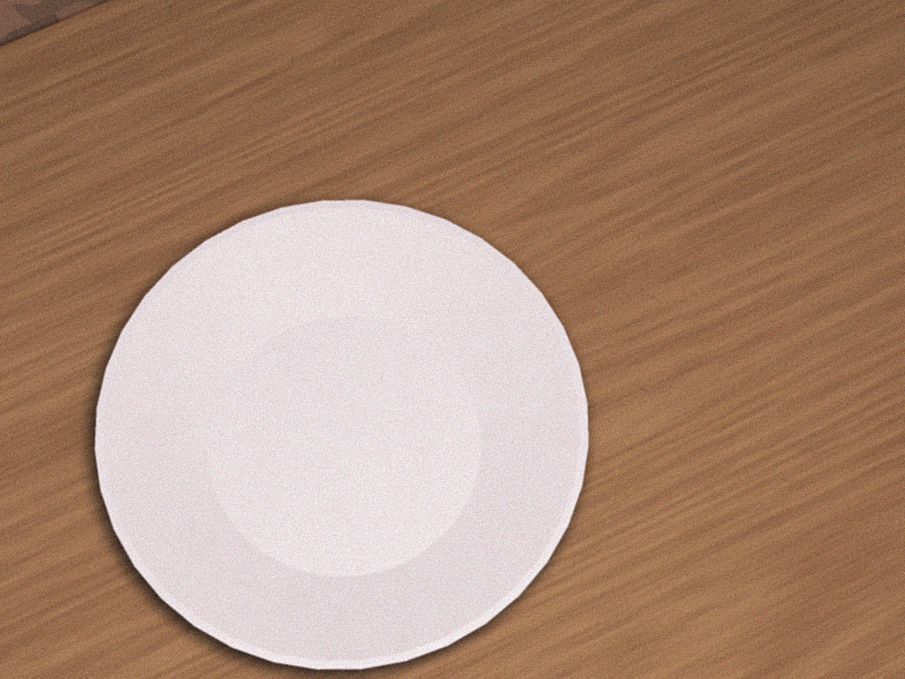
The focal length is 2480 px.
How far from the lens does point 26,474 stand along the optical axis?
0.908 m

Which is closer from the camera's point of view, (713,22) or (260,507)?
(260,507)

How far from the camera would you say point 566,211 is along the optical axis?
943 millimetres

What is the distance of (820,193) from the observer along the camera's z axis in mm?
944

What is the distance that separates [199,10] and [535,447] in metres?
0.226

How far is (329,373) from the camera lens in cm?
91.6

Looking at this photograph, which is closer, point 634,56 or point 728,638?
point 728,638

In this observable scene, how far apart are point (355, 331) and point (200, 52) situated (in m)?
0.133

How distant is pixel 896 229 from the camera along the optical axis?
0.939 metres

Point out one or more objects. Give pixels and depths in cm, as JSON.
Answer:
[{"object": "plate", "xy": [341, 434], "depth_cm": 90.8}]

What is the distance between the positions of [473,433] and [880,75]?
0.708ft

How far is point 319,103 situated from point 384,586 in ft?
0.641

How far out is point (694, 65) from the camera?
3.160ft

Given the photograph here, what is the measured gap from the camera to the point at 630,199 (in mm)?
944

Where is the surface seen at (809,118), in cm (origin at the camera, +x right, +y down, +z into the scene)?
(13.8, -8.5, 95.5)

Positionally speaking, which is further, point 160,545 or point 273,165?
point 273,165

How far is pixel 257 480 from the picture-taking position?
2.961 feet

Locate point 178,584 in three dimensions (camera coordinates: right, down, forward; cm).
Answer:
(-9.6, 8.6, 87.2)
